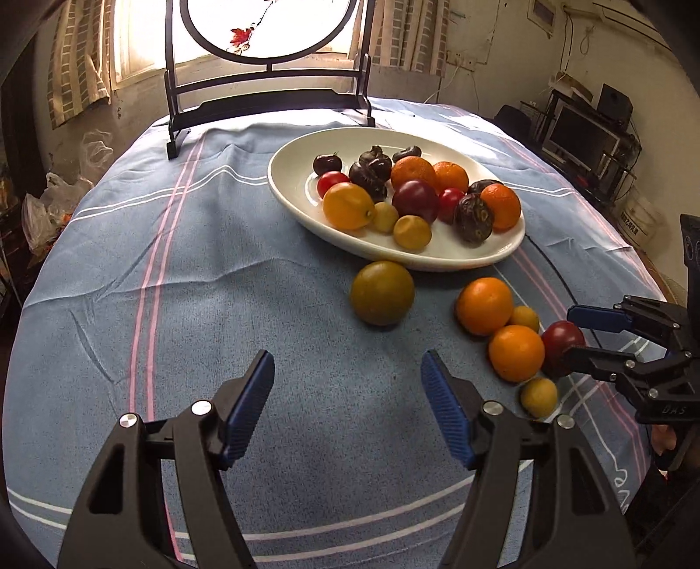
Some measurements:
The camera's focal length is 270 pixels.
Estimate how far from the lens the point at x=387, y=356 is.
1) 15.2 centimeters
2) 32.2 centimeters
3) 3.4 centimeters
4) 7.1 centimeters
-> 1
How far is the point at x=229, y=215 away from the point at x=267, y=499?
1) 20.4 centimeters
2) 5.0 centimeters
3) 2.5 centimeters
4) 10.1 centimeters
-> 1
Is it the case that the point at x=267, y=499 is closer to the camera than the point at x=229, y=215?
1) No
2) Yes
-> 2
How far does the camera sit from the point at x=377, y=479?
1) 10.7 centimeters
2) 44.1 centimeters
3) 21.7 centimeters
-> 1
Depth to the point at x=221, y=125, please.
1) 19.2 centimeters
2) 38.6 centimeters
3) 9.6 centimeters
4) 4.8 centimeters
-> 2
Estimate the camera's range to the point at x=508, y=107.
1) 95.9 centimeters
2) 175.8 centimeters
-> 1
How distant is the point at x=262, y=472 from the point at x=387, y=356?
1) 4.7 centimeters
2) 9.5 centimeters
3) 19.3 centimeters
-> 2
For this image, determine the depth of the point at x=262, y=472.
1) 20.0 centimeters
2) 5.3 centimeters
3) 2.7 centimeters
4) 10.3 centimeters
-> 4
